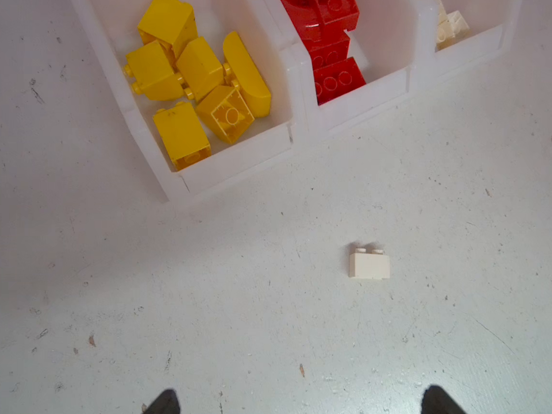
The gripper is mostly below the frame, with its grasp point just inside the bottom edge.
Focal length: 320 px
**What side-to-side motion aligns the claw with the red bricks at (336, 78) in centimetres?**
Measured sideways from the fingers, the position of the red bricks at (336, 78) is 4.1 cm to the right.

**Is the gripper's aim off the small white brick at (369, 265) by no more than 4.3 cm?**
no

**How far ahead of your fingertips is the small white brick at (369, 265), counting only the way the gripper faces in centimetres?**
The approach-axis offset between the TCP and the small white brick at (369, 265) is 17.4 cm.

